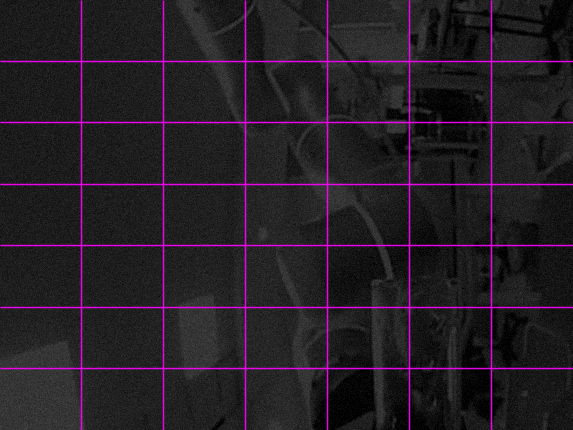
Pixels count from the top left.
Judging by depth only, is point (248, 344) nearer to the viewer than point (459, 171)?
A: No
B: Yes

A

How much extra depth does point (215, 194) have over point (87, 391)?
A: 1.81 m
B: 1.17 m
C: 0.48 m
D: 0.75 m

A

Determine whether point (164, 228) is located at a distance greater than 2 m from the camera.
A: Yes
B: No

A

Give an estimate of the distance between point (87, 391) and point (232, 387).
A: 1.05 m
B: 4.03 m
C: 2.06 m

C

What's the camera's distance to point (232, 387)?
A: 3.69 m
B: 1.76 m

A

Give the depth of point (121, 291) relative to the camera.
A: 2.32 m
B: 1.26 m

A

